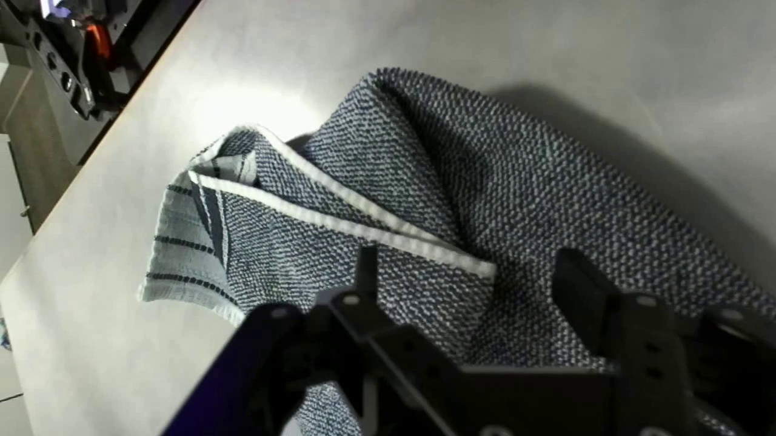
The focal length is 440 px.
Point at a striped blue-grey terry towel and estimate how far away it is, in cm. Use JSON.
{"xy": [432, 176], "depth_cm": 21.9}
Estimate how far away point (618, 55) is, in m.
0.212
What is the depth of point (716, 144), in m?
0.194
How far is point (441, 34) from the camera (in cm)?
25.9
